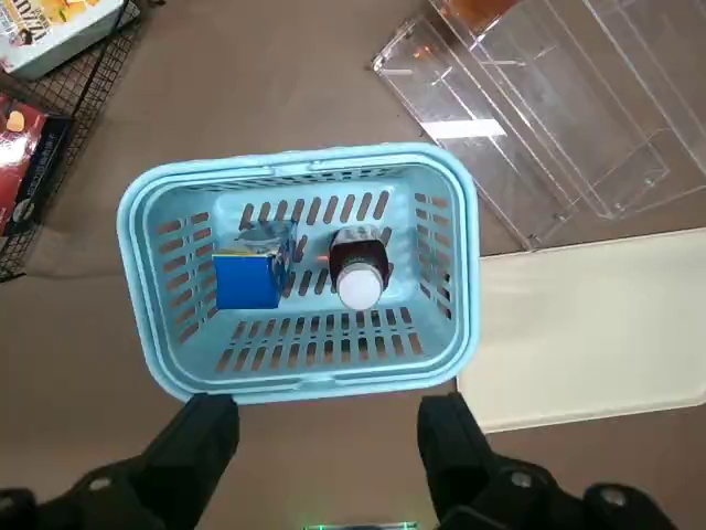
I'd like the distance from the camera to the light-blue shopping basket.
374 mm
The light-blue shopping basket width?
321 mm
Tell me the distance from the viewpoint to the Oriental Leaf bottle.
368 mm
